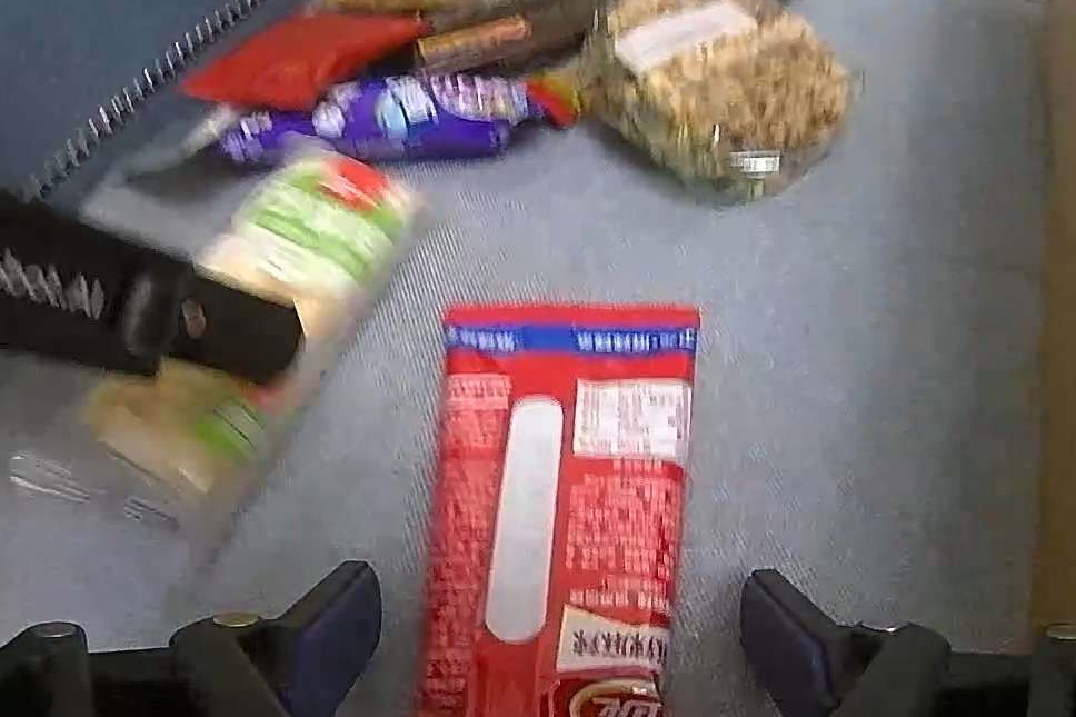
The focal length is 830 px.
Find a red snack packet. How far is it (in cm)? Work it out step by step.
Pixel: (559, 531)
Edges: (429, 554), (679, 558)
Size in pixels = sqrt((679 - 429)^2 + (558 - 554)^2) = 250 px
Actual size ≈ 4.5 cm
Distance from the camera = focal length * actual size / size in pixels = 830 * 4.5 / 250 = 14.9 cm
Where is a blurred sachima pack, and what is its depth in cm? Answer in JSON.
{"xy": [316, 240], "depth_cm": 20.5}
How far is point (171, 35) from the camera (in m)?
0.267
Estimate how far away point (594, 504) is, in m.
0.148
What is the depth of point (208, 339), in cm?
14.7
